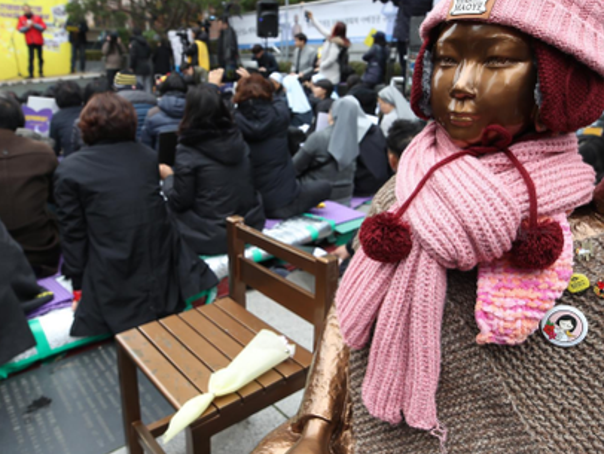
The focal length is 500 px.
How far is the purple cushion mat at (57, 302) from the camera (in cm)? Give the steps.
Edges: (28, 318), (69, 280)
Actual size ≈ 36.7 cm
Size in the image = √((69 − 28)² + (318 − 280)²) = 56 px
Depth = focal length × actual size / size in the image = 500 × 36.7 / 56 = 327.7 cm
